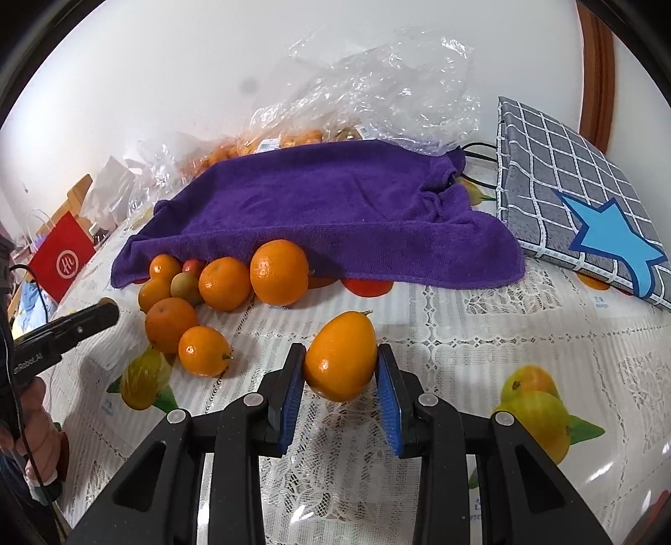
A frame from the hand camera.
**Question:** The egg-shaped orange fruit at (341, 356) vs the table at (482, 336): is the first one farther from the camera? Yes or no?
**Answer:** no

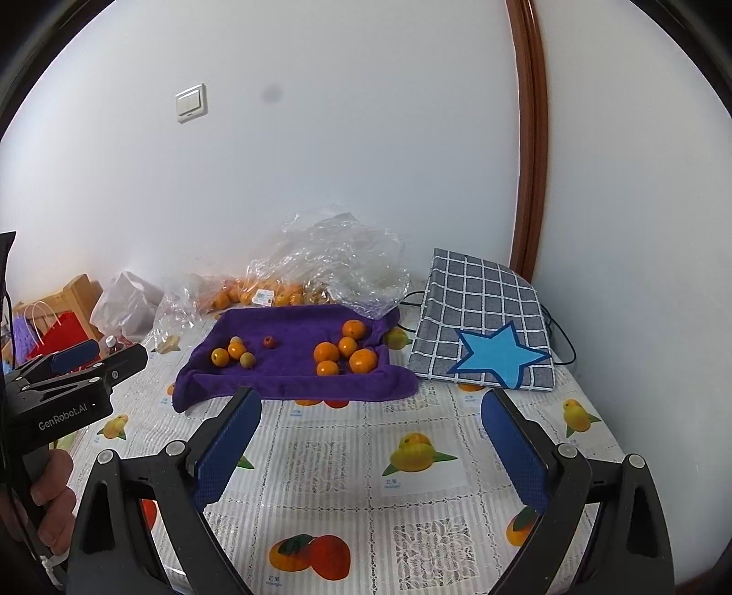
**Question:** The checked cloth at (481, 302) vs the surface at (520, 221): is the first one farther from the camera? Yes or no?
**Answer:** no

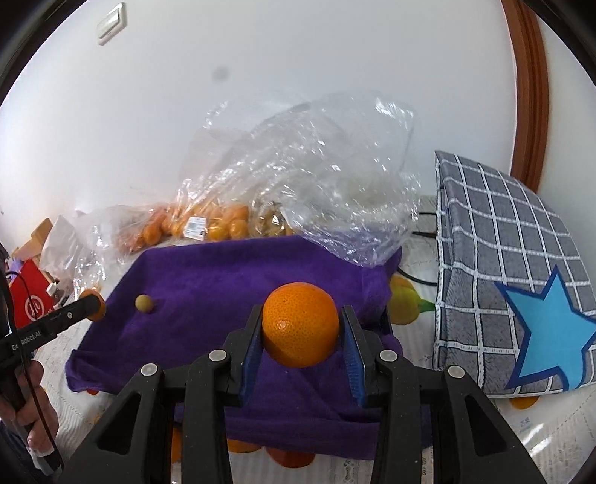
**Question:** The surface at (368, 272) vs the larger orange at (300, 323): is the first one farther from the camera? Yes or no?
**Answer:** yes

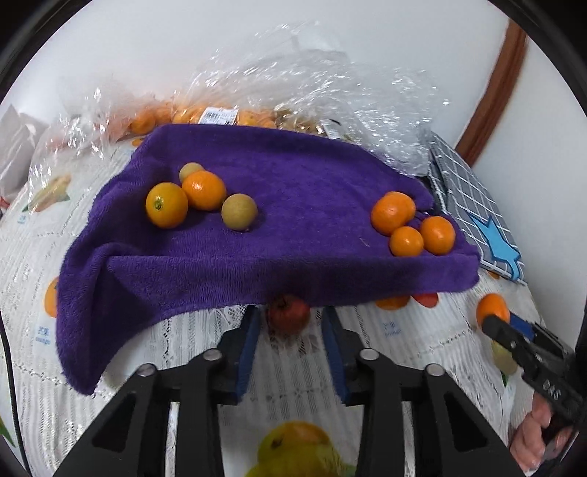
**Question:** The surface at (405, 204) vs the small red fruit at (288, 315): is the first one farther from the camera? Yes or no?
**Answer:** yes

